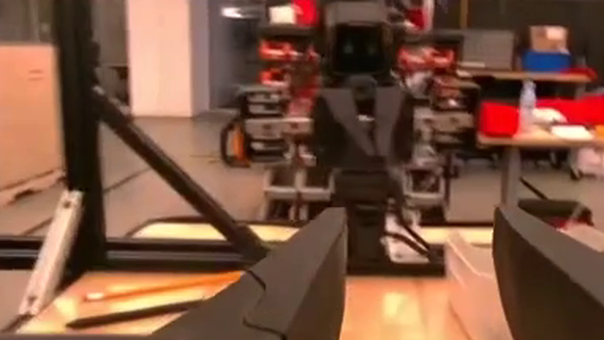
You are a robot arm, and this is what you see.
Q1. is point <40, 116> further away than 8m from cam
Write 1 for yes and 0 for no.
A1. 0

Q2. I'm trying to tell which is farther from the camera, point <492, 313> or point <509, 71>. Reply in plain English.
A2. When point <492, 313> and point <509, 71> are compared by camera distance, the farther is point <509, 71>.

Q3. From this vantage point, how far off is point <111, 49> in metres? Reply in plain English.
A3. The z-distance from the camera to point <111, 49> is 5.43m.

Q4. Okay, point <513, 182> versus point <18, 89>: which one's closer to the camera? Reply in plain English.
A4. Depth-wise, of point <513, 182> and point <18, 89>, the nearer is point <513, 182>.

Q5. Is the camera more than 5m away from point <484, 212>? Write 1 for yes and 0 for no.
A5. 0

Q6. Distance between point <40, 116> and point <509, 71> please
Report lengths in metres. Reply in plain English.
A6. The actual distance between point <40, 116> and point <509, 71> is close to 3.48m.

